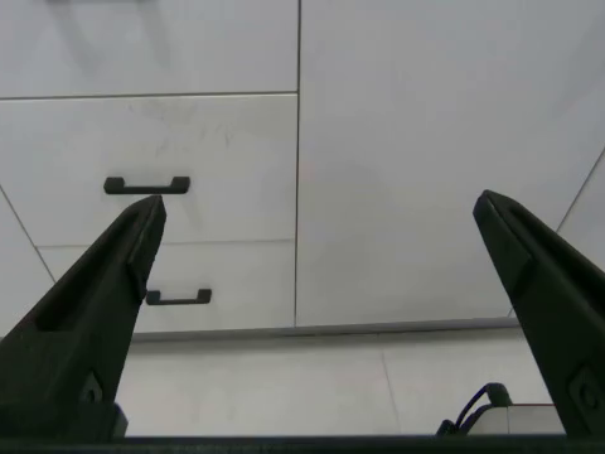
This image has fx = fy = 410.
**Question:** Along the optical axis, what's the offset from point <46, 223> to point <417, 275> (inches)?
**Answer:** 4.7 inches

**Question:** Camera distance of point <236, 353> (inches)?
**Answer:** 31.5 inches

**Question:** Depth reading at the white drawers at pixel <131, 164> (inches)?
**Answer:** 19.7 inches

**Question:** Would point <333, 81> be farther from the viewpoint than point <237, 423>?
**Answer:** No

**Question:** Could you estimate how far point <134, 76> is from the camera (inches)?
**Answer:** 17.1 inches

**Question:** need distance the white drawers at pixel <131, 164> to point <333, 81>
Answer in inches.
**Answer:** 10.3 inches

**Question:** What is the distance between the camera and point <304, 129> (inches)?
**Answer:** 19.1 inches

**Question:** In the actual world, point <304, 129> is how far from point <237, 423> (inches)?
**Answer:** 20.7 inches

